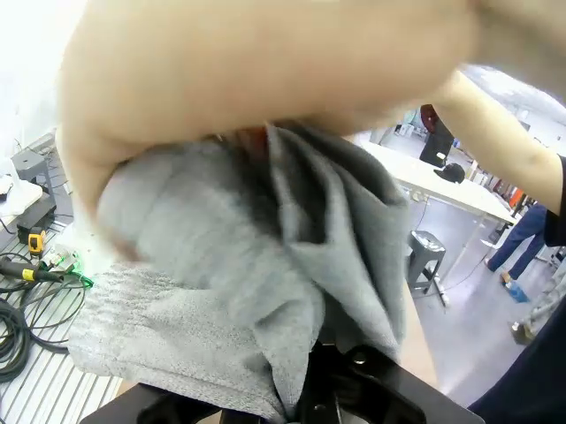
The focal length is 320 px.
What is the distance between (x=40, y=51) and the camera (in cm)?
189.4

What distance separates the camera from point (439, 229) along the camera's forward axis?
11.554 feet

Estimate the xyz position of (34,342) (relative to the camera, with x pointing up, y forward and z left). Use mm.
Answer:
(-269, 513, 547)

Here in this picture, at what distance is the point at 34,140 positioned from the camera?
227.7 cm

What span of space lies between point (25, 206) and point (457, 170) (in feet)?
7.635

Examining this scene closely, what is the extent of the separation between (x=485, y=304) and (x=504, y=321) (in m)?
0.252

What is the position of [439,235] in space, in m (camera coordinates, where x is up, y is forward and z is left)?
(-0.178, 3.370, -1.789)

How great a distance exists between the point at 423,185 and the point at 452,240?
6.610 feet

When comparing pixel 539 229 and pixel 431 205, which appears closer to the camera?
pixel 539 229

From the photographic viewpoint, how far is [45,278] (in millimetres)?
609

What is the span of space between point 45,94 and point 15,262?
8.299 feet

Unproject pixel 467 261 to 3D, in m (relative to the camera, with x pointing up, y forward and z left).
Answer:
(-0.448, 3.011, -1.958)

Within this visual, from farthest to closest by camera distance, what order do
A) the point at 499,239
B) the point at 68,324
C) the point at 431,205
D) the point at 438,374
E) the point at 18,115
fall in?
the point at 431,205 > the point at 499,239 > the point at 18,115 > the point at 438,374 > the point at 68,324

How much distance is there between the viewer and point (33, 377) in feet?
1.461

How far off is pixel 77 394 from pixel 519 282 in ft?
13.050

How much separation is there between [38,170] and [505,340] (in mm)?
3682

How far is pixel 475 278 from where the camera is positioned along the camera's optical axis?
2.758 meters

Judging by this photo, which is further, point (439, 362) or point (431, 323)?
point (431, 323)

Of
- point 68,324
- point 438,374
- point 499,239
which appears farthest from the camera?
point 499,239

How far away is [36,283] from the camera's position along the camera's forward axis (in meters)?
0.621

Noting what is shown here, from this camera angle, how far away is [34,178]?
1728 mm

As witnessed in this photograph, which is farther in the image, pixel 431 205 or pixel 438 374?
pixel 431 205

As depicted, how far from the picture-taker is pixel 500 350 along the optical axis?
1926mm
